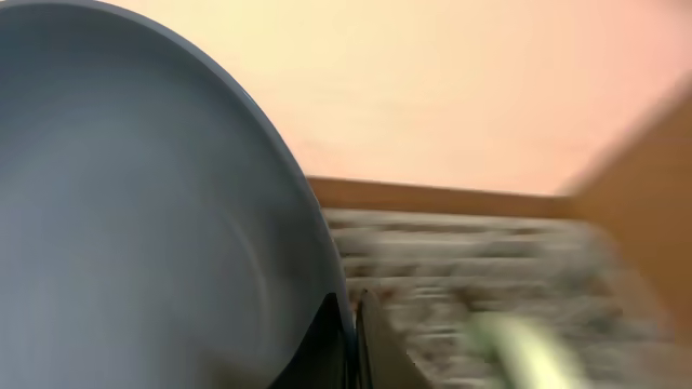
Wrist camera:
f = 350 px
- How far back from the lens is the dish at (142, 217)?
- 15 cm
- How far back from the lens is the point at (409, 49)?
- 41 cm
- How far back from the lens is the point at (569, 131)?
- 55 cm
